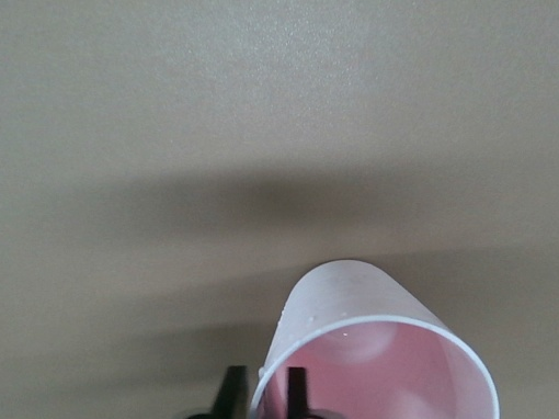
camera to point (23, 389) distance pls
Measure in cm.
21.3 cm

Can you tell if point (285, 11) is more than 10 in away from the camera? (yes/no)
no

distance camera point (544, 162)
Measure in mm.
189 mm

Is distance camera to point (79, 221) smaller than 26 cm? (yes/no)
yes

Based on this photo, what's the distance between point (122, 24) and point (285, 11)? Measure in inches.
2.6 in

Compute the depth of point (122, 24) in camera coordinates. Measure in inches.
7.0 in

